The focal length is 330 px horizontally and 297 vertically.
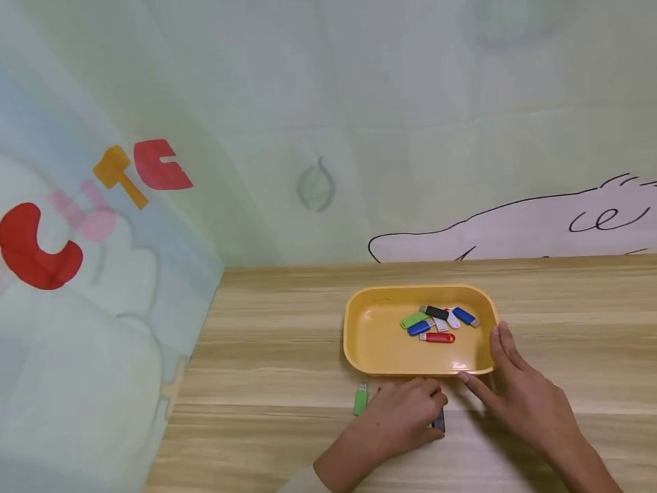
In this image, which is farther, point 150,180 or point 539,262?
point 539,262

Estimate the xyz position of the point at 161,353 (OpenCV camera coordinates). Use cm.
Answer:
(-26.6, 19.0, 55.1)

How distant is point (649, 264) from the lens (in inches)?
22.89

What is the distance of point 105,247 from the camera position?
1.516ft

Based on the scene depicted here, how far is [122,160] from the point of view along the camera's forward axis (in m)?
0.49

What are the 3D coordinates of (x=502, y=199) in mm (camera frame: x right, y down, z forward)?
(282, -84, 527)

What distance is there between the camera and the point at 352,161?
1.622ft

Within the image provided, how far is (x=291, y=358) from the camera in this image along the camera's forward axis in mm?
588

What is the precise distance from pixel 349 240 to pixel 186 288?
12.34 inches

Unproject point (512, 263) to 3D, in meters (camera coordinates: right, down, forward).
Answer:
(0.361, 0.037, 0.638)

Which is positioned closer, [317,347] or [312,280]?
[317,347]

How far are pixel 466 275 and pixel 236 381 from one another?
1.530ft

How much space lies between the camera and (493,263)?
647 mm

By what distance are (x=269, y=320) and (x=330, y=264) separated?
0.569 feet

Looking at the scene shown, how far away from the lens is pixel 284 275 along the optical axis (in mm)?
712

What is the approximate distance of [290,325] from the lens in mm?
636

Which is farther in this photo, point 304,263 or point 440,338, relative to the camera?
point 304,263

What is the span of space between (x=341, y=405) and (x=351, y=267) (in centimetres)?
29.0

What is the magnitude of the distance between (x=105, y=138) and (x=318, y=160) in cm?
28.1

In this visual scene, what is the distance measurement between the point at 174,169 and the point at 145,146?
0.164ft

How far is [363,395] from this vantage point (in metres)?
0.53
